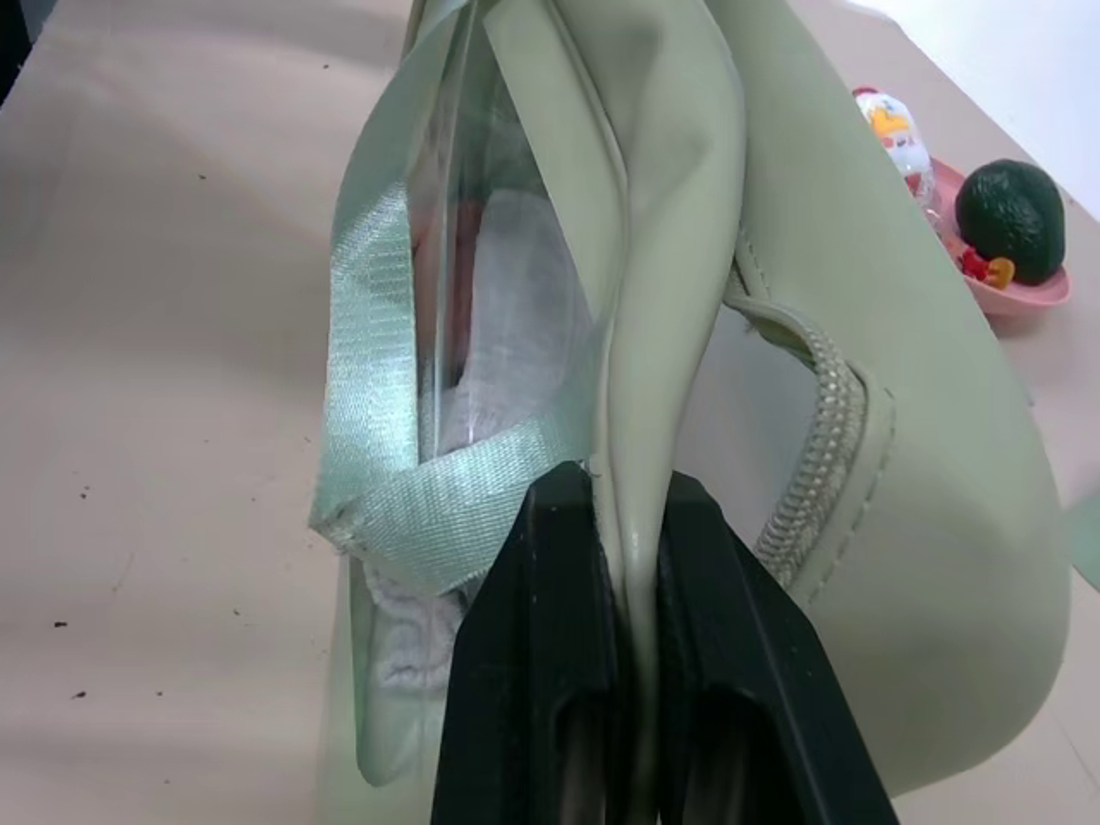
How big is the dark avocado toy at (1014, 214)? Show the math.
True size ≈ 7.3 cm
Endpoints: (967, 180), (1064, 251)
Apparent size = √((1064 - 967)² + (251 - 180)²) = 120 px
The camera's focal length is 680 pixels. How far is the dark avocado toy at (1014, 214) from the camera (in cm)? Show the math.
Depth = focal length · true size / apparent size = 680 · 7.3 / 120 = 41.4 cm
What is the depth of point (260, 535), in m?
0.199
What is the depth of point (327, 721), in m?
0.173
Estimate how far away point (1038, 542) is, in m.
0.085
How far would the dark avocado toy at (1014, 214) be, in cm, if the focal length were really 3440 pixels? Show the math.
Depth = focal length · true size / apparent size = 3440 · 7.3 / 120 = 209.3 cm
